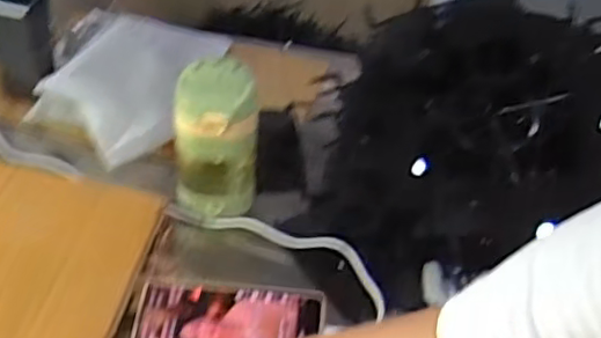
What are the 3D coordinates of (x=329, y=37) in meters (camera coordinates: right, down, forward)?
(0.089, -0.404, 2.243)

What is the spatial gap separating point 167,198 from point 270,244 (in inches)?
4.80

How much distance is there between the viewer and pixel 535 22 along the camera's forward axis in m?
0.82

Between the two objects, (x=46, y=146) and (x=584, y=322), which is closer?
(x=584, y=322)

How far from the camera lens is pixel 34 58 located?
86.4 centimetres

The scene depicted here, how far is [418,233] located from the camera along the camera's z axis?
2.376ft

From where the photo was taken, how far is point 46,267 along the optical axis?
0.71 metres

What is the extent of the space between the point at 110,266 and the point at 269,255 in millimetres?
156

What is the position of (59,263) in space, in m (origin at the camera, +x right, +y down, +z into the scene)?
(-0.233, 0.091, 0.716)

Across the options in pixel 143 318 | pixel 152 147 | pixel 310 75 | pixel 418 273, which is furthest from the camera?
pixel 310 75

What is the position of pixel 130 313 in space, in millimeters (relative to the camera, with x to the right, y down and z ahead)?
(-149, 126, 644)

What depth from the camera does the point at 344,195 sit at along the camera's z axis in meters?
0.76

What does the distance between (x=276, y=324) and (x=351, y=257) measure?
4.09 inches

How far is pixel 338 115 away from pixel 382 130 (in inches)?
2.27

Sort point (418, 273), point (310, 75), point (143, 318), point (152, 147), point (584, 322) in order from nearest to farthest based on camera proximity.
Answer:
1. point (584, 322)
2. point (143, 318)
3. point (418, 273)
4. point (152, 147)
5. point (310, 75)

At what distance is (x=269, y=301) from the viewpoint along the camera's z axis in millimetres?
653

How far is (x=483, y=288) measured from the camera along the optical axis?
28.5 cm

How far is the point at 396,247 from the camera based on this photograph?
0.72 m

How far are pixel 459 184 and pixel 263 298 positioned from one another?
8.69 inches

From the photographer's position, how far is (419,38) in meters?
0.82

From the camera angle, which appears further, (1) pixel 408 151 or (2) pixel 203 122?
(1) pixel 408 151

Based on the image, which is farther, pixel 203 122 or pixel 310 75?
pixel 310 75

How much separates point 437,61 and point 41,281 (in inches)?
18.31
